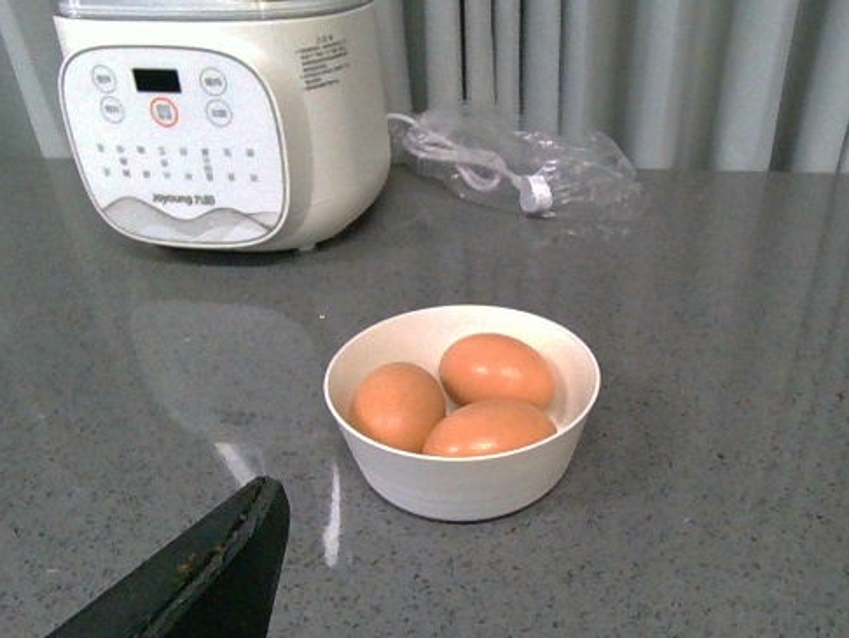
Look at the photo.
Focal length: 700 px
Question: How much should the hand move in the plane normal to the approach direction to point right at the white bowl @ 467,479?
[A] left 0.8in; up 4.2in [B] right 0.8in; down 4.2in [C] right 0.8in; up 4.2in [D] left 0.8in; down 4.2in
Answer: D

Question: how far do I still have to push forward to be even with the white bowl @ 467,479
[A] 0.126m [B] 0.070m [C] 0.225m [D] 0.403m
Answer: A

